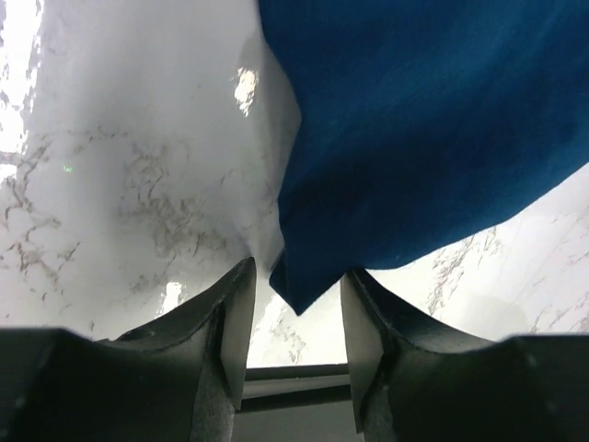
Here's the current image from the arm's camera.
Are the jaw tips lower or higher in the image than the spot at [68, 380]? higher
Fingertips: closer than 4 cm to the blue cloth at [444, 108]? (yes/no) no
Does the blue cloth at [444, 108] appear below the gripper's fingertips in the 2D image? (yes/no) no
